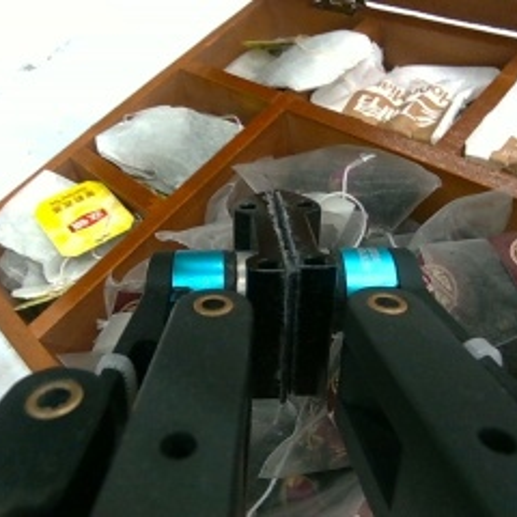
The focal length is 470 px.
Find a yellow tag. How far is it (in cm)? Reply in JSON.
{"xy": [80, 216], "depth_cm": 16.8}
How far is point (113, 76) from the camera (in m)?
0.320
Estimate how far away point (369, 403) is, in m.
0.078
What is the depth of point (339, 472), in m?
0.113
